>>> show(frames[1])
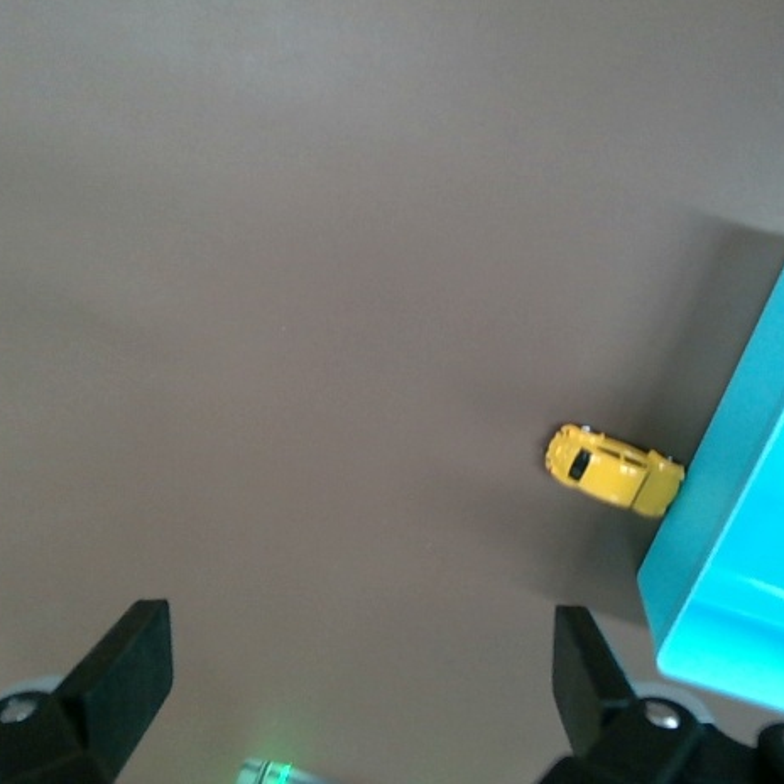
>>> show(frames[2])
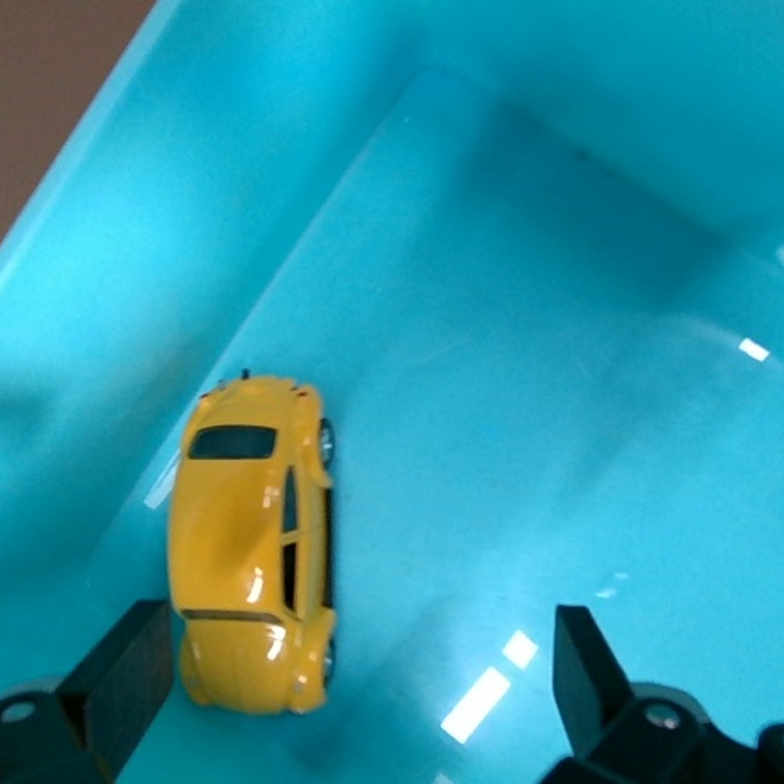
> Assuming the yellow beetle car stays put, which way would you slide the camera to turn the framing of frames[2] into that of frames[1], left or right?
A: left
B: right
A
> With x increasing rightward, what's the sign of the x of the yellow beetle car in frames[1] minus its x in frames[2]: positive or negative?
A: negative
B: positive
B
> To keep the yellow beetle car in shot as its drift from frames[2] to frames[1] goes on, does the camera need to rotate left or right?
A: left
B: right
B
